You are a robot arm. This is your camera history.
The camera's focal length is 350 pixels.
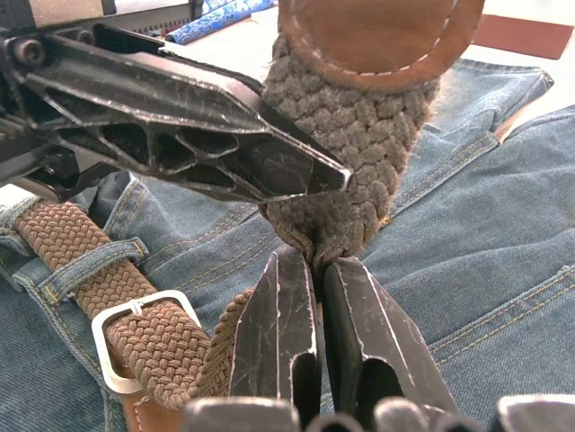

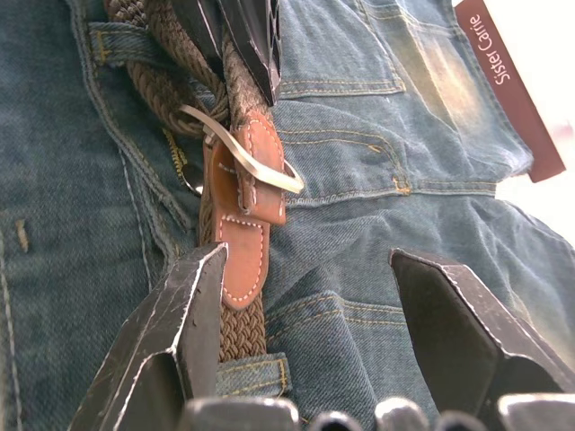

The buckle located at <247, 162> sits 4 inches from the camera.
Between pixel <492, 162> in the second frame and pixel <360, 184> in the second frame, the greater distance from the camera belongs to pixel <492, 162> in the second frame.
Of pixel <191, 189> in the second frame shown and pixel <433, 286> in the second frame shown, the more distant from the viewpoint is pixel <191, 189> in the second frame shown.
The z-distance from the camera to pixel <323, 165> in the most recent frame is 8 inches.
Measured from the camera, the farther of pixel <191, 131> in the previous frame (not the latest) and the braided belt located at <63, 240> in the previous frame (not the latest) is the braided belt located at <63, 240> in the previous frame (not the latest).
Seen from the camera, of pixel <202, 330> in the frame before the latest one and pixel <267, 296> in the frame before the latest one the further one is pixel <202, 330> in the frame before the latest one.
